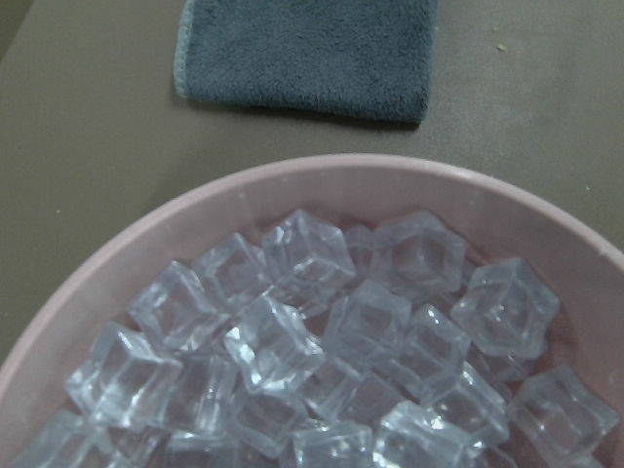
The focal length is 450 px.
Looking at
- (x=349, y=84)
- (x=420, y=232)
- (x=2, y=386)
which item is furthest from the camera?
(x=349, y=84)

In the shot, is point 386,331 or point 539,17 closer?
point 386,331

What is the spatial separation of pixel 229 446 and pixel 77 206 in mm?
140

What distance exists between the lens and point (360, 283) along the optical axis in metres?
0.152

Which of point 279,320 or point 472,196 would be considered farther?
point 279,320

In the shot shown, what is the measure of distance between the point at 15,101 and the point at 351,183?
196mm

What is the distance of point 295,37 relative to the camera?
22.0cm

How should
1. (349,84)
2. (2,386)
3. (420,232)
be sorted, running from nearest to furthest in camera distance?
(2,386), (420,232), (349,84)

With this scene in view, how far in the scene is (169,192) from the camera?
22.1 centimetres

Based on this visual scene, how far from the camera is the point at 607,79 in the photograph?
0.229 m

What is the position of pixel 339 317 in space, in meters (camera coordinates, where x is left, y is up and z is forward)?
(-0.009, -0.029, 0.153)

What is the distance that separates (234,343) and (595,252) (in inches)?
4.28

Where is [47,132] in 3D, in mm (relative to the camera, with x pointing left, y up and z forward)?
(133, 50, 225)

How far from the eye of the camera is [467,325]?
14.8 centimetres

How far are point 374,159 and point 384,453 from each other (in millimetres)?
99

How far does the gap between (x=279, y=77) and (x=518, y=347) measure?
15.5 centimetres

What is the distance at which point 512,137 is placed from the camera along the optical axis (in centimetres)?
22.4

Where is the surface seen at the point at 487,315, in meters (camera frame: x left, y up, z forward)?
(-0.055, -0.026, 0.143)

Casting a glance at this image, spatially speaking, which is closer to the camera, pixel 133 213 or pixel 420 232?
pixel 420 232

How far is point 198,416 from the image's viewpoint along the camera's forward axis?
149 millimetres

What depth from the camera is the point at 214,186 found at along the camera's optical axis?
12.1 cm

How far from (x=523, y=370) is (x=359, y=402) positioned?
0.188 feet

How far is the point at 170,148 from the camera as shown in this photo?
223mm
